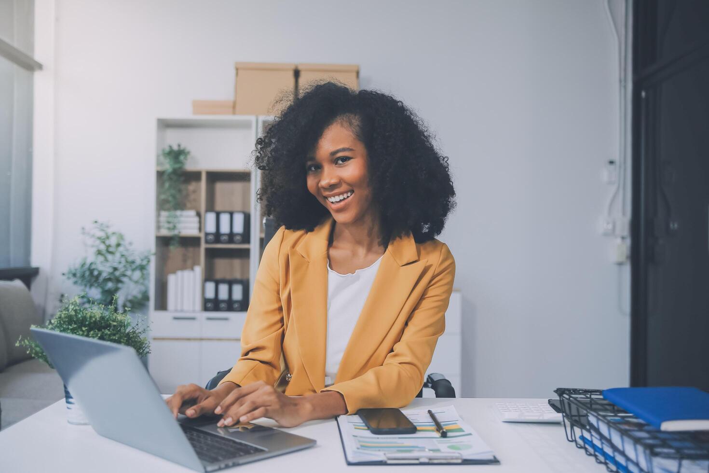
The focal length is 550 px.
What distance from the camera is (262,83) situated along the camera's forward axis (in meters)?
3.45

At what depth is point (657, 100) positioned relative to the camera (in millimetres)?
3582

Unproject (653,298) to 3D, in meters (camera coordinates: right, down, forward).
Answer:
(1.97, 0.41, 3.65)

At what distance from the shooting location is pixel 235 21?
3750 mm

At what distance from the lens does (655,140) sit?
3.62 meters

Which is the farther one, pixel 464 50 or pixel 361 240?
pixel 464 50

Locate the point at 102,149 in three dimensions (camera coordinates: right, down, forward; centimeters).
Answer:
(-169, -58, 372)

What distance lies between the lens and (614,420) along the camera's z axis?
0.82 m

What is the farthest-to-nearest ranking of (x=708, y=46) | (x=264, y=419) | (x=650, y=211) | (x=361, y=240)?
(x=650, y=211) → (x=708, y=46) → (x=361, y=240) → (x=264, y=419)

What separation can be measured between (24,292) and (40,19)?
5.95 ft

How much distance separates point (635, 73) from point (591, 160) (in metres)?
0.65

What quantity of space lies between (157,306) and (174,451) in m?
2.85

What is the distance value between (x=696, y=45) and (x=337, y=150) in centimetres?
266

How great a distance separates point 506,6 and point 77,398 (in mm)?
3767

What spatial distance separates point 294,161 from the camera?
5.24ft

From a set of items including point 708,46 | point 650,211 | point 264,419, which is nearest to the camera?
point 264,419

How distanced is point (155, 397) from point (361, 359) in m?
0.68

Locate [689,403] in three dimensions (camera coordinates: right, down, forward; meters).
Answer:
(0.50, 0.25, 0.83)

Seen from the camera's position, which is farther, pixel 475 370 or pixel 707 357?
pixel 475 370

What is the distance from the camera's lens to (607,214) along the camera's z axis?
380 cm

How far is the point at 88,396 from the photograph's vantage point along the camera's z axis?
34.6 inches

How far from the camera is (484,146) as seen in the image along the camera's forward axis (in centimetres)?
381
